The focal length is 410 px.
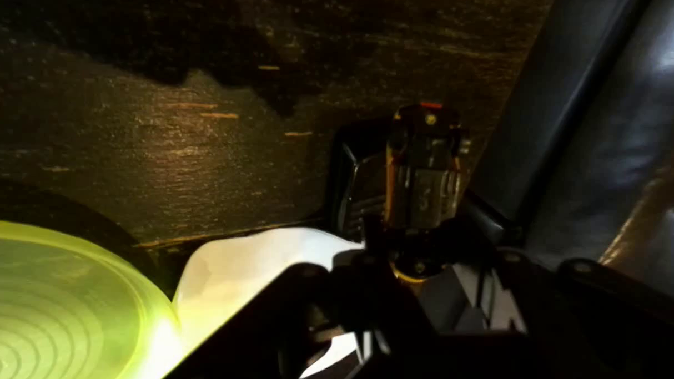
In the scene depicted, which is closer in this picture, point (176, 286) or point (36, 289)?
point (36, 289)

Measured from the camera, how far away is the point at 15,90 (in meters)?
0.14

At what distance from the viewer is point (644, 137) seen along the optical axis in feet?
1.64

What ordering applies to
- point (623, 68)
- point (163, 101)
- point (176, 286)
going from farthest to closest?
point (623, 68) > point (176, 286) > point (163, 101)

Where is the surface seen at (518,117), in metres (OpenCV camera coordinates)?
(0.272, -0.108, 0.607)

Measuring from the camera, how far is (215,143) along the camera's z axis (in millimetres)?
188

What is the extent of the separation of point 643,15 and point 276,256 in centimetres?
51.8

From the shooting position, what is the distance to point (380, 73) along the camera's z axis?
21.0 cm

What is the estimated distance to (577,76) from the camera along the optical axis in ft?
1.76

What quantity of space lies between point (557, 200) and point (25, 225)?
24.38 inches

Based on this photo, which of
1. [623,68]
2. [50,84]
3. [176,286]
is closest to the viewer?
[50,84]

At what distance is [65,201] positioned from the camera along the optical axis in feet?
0.56

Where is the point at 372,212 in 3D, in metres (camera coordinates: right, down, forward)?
(0.021, 0.014, 0.244)

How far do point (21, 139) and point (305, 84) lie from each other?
0.11m

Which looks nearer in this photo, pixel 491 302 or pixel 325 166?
pixel 491 302

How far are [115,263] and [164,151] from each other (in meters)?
0.06

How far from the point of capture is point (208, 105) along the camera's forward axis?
17.7cm

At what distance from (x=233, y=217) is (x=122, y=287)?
6.2cm

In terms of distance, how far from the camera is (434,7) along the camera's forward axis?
0.669 feet

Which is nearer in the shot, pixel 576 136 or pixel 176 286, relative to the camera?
pixel 176 286

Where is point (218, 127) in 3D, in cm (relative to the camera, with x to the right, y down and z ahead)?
(-5.3, -2.8, 18.4)

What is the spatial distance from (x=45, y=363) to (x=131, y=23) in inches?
6.93

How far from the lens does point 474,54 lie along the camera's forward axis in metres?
0.23
